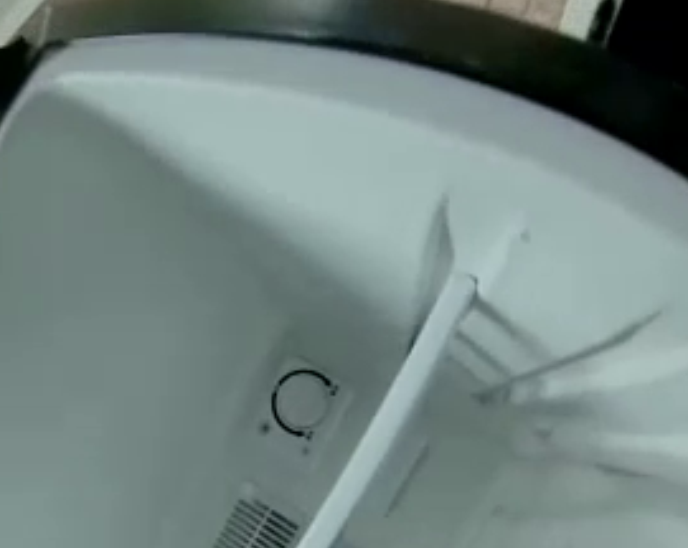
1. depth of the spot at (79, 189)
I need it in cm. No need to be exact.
10 cm
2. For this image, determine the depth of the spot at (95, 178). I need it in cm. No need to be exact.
10 cm
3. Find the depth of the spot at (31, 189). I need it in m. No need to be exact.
0.09 m
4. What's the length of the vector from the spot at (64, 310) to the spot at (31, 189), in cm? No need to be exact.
4 cm
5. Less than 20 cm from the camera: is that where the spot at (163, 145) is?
Yes
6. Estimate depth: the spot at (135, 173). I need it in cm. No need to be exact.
12 cm
